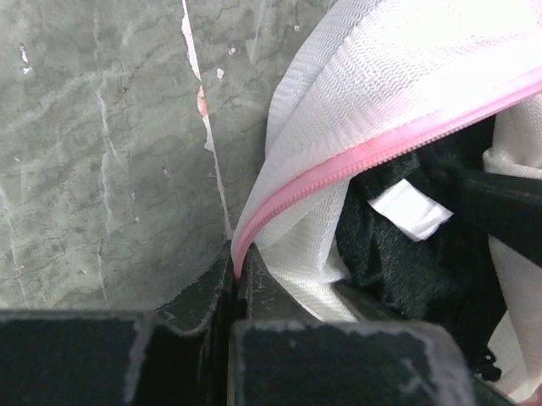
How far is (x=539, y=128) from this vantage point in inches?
5.33

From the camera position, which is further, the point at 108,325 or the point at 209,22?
the point at 209,22

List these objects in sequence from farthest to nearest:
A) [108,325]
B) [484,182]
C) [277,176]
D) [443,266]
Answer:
[443,266]
[484,182]
[277,176]
[108,325]

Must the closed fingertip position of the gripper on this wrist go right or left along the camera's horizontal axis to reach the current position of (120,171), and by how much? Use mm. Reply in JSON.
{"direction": "left", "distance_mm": 38}

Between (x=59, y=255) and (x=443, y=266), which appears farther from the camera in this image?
(x=443, y=266)

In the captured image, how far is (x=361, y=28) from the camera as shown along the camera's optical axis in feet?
0.352

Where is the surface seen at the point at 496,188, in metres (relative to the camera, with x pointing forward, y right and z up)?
(0.122, 0.074, 0.005)

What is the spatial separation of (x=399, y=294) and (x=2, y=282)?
0.136 meters

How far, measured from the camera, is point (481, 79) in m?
0.089

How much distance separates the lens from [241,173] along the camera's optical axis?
0.144 meters

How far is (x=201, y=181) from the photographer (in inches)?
5.35

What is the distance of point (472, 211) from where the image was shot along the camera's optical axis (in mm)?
130

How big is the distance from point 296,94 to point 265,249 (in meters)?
0.057

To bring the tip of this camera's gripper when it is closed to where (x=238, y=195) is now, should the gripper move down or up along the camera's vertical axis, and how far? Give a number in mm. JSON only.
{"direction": "up", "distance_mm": 21}

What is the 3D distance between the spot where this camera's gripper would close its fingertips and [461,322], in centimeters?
9.8

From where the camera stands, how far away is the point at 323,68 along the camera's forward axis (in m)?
0.112

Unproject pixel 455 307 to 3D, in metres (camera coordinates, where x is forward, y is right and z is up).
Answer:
(0.154, 0.077, -0.044)

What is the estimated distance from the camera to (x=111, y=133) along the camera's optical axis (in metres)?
0.115

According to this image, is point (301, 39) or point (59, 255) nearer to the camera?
point (59, 255)

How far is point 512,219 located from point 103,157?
0.133m

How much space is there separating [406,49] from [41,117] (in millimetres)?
104

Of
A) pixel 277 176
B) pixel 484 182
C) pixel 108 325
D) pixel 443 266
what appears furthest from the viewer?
pixel 443 266

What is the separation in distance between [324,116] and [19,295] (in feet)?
0.364

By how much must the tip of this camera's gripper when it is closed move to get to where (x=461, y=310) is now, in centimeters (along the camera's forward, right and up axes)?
(0.6, 9.2, -2.7)

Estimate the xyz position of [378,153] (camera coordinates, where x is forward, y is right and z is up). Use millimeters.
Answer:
(90, 26, 12)

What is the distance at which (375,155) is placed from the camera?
90 millimetres
